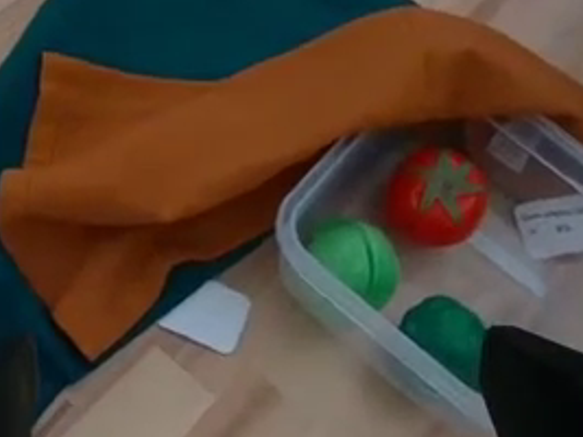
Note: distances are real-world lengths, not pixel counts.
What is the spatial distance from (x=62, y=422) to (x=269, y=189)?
0.544 feet

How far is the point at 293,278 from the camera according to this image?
0.35 m

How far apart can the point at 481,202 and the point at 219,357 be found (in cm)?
16.4

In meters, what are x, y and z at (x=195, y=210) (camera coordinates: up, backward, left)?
(0.004, -0.348, 0.048)

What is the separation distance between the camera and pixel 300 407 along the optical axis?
36.6 centimetres

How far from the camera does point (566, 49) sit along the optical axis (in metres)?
0.55

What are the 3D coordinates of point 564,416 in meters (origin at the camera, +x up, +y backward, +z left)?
(-0.024, -0.091, -0.033)

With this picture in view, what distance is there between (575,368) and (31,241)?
0.29 m

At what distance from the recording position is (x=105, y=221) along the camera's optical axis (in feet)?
1.11

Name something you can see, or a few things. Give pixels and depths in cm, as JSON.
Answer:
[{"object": "long orange cloth", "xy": [217, 151], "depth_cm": 36.3}, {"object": "red tomato", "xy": [435, 195], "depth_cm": 39.1}, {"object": "large teal cloth", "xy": [153, 5], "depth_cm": 44.8}]

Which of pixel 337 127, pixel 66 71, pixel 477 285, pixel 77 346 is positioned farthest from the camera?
pixel 477 285

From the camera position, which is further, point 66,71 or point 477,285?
point 477,285

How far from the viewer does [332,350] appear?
1.265 feet

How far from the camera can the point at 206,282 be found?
377 millimetres

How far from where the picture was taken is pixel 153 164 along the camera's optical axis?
35.6 centimetres

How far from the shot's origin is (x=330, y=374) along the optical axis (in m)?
0.38

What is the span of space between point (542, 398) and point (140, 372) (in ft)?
0.92
